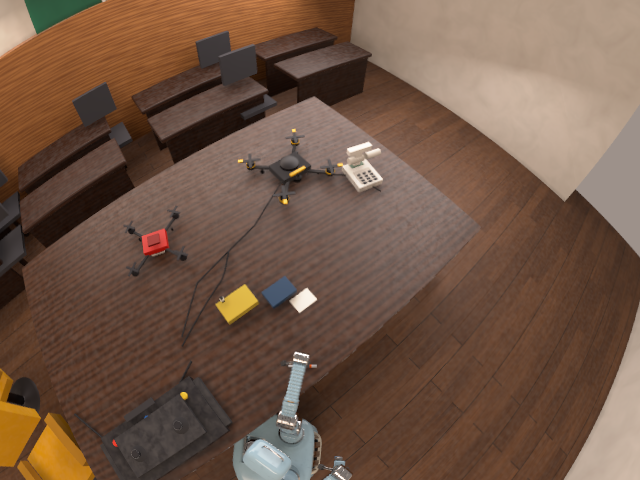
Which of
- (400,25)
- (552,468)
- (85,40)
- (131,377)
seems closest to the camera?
(131,377)

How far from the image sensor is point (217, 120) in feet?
10.539

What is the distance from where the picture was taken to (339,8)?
4.421 m

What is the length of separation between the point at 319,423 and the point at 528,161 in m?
4.176

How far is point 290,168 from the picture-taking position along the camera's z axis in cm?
240.3

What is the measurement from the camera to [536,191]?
3.707 metres

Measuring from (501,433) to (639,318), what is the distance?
8.515 ft

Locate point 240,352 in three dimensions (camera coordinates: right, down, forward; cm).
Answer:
(-46.1, 65.3, 178.7)

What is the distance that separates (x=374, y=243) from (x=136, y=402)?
6.087 feet

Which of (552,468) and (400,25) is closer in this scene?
(552,468)

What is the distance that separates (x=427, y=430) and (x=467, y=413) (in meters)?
0.390

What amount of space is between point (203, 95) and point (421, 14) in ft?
10.665

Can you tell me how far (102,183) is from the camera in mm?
2690

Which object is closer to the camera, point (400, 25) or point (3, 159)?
point (3, 159)

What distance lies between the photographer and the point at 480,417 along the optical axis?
2.277 metres

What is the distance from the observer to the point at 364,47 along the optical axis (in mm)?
5013

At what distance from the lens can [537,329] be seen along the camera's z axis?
2705 mm

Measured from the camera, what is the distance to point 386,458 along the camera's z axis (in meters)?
2.116

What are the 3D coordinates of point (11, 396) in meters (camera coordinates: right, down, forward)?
(-2.844, 1.443, 1.804)

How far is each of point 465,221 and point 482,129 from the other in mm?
2674

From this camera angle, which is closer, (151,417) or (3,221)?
(151,417)

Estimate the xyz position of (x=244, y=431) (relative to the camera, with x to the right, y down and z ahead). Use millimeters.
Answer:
(-412, 1045, 1546)

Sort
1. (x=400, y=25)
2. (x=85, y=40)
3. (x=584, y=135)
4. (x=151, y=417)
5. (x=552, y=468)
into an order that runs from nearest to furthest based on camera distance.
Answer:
(x=151, y=417)
(x=552, y=468)
(x=85, y=40)
(x=584, y=135)
(x=400, y=25)
